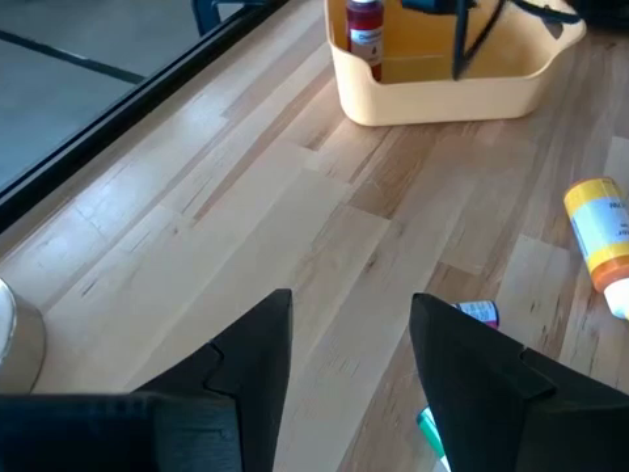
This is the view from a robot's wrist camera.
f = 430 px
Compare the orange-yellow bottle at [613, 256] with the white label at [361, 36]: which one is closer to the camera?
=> the orange-yellow bottle
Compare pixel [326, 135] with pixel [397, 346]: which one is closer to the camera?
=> pixel [397, 346]
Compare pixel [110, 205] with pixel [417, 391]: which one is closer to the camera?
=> pixel [417, 391]
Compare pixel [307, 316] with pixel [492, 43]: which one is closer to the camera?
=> pixel [307, 316]
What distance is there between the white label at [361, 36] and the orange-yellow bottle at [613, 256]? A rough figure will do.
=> 27 centimeters
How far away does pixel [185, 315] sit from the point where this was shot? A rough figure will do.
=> 28 centimeters
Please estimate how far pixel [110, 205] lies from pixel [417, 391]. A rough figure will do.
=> 28 centimeters
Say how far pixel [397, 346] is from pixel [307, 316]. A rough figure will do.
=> 6 centimeters
